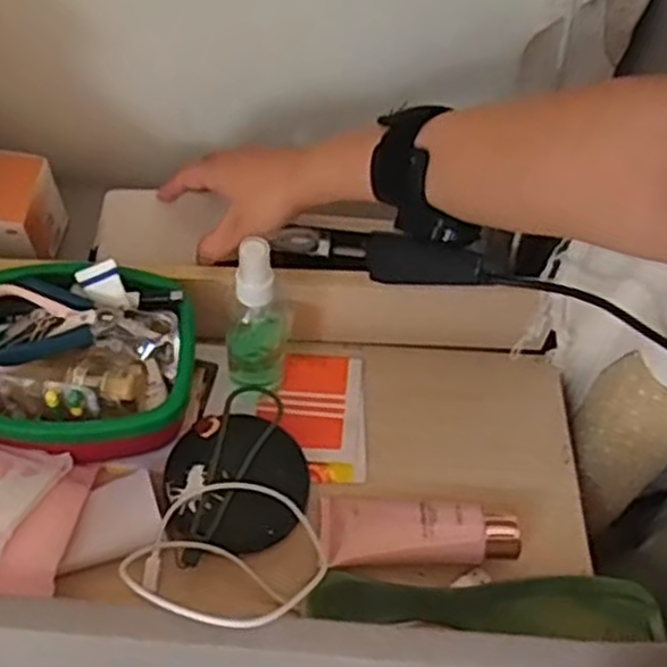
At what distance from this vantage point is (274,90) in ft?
2.125

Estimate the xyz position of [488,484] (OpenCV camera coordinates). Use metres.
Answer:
(0.099, 0.100, 0.544)

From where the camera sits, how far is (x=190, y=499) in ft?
1.585

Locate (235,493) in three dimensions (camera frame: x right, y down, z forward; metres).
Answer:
(-0.061, 0.098, 0.489)

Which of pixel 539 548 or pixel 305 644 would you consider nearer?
pixel 305 644

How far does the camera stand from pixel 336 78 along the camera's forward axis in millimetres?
640

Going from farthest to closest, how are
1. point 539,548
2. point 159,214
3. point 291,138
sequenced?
point 291,138 → point 159,214 → point 539,548

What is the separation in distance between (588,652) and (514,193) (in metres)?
0.211

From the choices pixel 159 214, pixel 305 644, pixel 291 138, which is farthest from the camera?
pixel 291 138

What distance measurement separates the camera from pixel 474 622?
48.0 cm

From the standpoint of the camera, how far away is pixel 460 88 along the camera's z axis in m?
0.615

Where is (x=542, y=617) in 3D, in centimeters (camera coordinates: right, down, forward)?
(12.0, 16.7, 48.7)

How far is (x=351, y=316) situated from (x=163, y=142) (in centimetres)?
22.7

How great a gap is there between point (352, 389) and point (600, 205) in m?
0.255

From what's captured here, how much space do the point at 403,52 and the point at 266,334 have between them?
0.233 metres

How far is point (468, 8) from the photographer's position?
566 millimetres

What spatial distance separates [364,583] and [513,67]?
362 millimetres

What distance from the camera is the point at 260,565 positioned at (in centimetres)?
48.0

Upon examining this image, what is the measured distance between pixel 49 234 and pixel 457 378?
320 millimetres

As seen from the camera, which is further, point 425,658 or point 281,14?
point 281,14

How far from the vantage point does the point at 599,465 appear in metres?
0.566

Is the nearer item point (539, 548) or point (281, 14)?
point (539, 548)

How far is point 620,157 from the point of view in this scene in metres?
0.339
